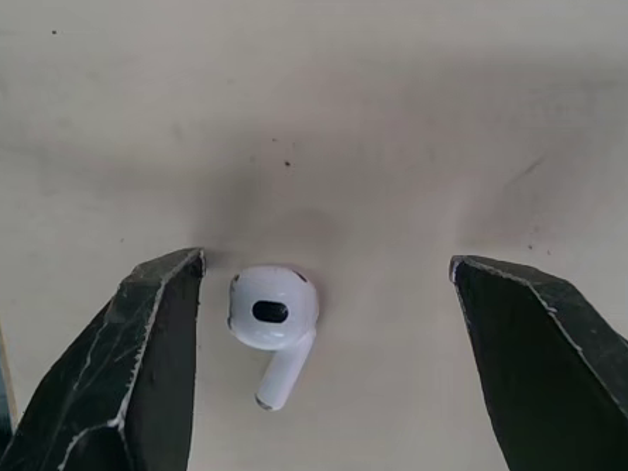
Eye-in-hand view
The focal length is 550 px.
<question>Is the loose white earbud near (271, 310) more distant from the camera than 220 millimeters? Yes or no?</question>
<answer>No.</answer>
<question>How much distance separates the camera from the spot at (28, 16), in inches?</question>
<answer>I'd say 3.5 inches.</answer>
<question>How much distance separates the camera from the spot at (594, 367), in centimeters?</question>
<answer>It's 6.7 centimeters away.</answer>
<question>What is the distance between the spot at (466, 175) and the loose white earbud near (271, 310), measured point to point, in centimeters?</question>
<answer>Best guess: 4.5 centimeters.</answer>
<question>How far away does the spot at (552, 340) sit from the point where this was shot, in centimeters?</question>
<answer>The spot at (552, 340) sits about 7.4 centimeters away.</answer>
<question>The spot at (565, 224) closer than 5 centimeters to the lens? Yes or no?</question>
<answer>No.</answer>
